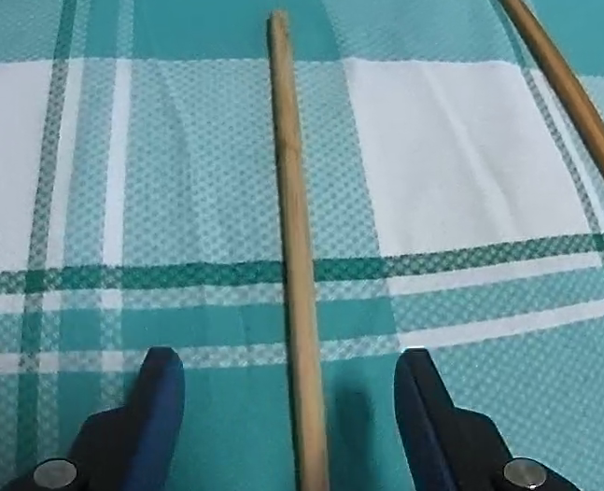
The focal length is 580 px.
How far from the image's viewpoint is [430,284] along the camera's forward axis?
160mm

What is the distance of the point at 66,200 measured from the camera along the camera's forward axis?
15.2 centimetres

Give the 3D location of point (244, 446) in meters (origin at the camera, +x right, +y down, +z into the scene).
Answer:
(-0.014, 0.048, 0.132)

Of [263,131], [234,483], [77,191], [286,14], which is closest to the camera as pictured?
[234,483]

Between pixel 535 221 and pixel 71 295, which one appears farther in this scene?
pixel 535 221

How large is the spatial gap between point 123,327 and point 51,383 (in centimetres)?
2.3

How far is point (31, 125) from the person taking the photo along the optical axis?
6.33 inches

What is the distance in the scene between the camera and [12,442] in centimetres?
12.1

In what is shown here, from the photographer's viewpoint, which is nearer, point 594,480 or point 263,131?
point 594,480

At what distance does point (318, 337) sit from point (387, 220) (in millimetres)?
42

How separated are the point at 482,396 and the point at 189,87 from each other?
12.8 cm

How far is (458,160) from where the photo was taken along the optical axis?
0.594 ft

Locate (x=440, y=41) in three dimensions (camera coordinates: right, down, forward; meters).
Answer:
(0.053, -0.077, 0.206)

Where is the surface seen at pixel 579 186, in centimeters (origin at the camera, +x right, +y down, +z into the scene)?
(9.7, -2.0, 18.5)

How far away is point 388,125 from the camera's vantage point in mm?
183

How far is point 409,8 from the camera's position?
0.21 m

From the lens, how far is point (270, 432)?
0.14 meters

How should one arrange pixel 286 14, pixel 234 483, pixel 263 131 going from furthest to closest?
pixel 286 14
pixel 263 131
pixel 234 483

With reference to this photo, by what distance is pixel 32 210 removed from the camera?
0.488ft

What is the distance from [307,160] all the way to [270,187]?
0.60 inches

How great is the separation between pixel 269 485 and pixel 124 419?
0.05 m

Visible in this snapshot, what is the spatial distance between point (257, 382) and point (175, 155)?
0.07 metres
